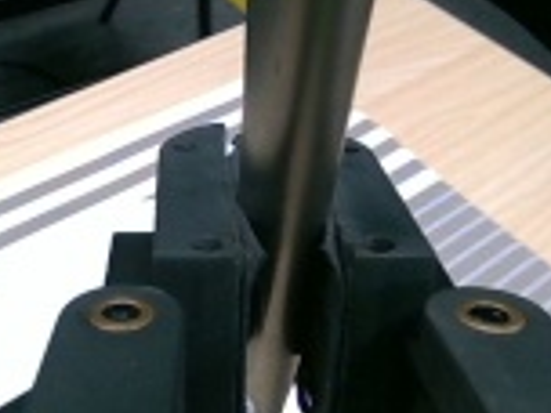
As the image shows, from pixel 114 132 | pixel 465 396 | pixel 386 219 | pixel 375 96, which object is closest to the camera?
pixel 465 396

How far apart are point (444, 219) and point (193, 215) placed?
419 millimetres

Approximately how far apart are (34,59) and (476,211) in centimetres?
124.8

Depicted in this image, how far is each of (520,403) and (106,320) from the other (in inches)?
1.39

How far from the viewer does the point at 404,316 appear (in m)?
0.082

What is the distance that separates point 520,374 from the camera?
6.8 cm

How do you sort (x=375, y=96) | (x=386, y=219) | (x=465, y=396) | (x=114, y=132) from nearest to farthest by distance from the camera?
(x=465, y=396) < (x=386, y=219) < (x=114, y=132) < (x=375, y=96)

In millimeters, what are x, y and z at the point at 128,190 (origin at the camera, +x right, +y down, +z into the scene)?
(-90, -10, 475)

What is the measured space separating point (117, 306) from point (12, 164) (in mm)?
433

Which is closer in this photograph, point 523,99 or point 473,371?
point 473,371

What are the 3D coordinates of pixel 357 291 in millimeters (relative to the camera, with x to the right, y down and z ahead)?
(8, 8, 81)

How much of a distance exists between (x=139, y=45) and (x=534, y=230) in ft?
4.104

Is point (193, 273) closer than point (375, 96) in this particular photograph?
Yes

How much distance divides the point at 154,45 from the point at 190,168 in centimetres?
157.4

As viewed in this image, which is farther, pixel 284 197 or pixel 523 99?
pixel 523 99

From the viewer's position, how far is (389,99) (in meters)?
0.561

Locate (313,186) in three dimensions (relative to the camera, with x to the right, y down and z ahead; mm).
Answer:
(4, -2, 80)

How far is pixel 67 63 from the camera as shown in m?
1.542

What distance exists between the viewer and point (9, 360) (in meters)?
0.381

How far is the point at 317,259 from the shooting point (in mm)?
89

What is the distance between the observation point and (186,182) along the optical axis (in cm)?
9.3

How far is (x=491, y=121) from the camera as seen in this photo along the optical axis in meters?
0.557

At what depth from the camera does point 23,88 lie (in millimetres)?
1478
